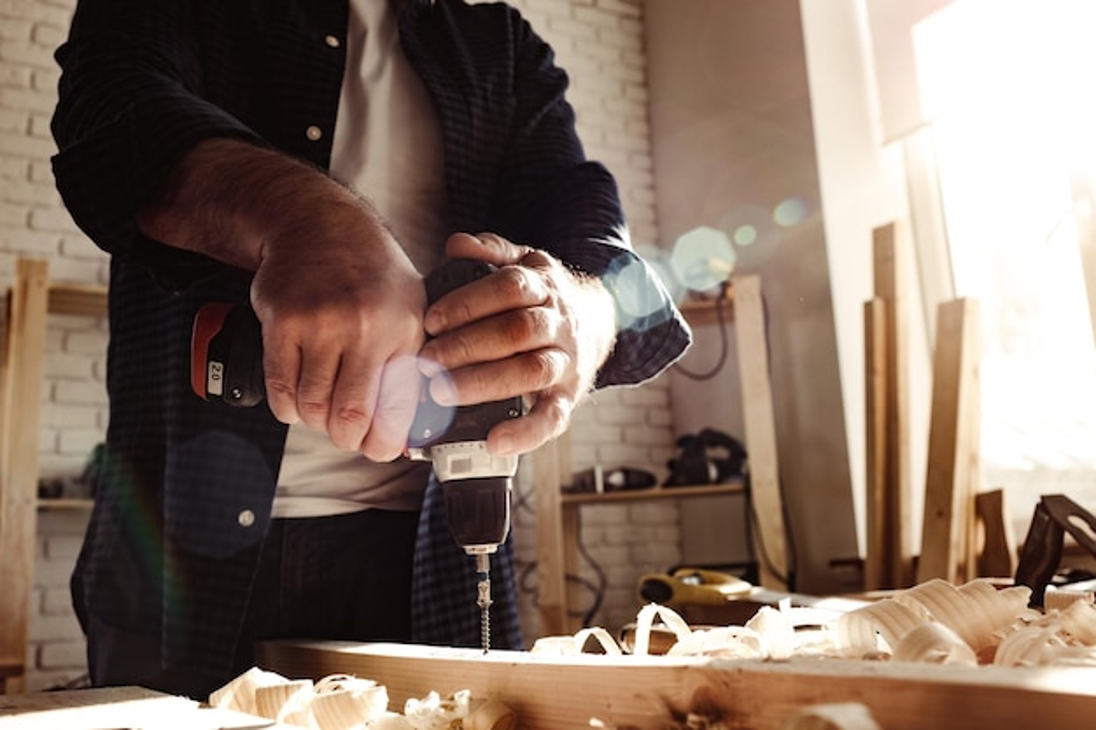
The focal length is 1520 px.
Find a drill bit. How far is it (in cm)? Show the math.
Pixel: (484, 597)
Edges: (482, 554), (485, 652)
Size in pixels = sqrt((485 - 482)^2 + (652 - 554)^2) = 98 px
True size: about 5.9 cm
Distance from the camera = focal length * true size / size in pixels = 1520 * 5.9 / 98 = 91.5 cm
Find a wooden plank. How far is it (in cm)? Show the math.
Pixel: (897, 398)
Edges: (890, 226), (900, 587)
Size in pixels = sqrt((900 - 890)^2 + (587 - 226)^2) = 361 px
True size: about 55.9 cm
Distance from the camera = focal length * true size / size in pixels = 1520 * 55.9 / 361 = 235.4 cm
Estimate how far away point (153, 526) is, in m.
1.083
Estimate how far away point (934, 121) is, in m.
2.569
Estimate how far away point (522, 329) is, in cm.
85.4
